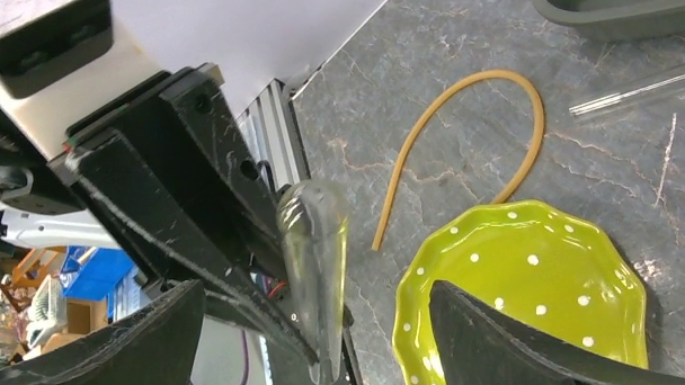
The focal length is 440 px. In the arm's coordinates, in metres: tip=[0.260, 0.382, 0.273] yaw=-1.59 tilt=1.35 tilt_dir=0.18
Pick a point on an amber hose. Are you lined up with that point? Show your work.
Amber hose: at (537, 125)
Going straight down, the gripper lands at: (559, 358)
Offset right in the picture ≈ 0.026 m (measured in the arm's xy plane; from this camera angle, the point appears left of the landing spot)
Offset up in the picture ≈ 0.190 m
Picture right, in the arm's axes = (cos(yaw), sin(yaw)) = (cos(-1.59), sin(-1.59)) = (-0.019, -1.000)
Picture up, in the arm's axes = (-sin(yaw), cos(yaw)) = (1.000, -0.019)
Move = offset right · picture right + offset up · picture up = 0.026 · (-0.019, -1.000) + 0.190 · (1.000, -0.019) = (0.190, -0.030) m
Goal = tip + move = (0.260, 0.382) + (0.190, -0.030) = (0.450, 0.352) m
Length of the move = √(0.190² + (-0.030)²) = 0.192 m
Lined up (within 0.02 m)? 0.192 ≥ 0.02, so no
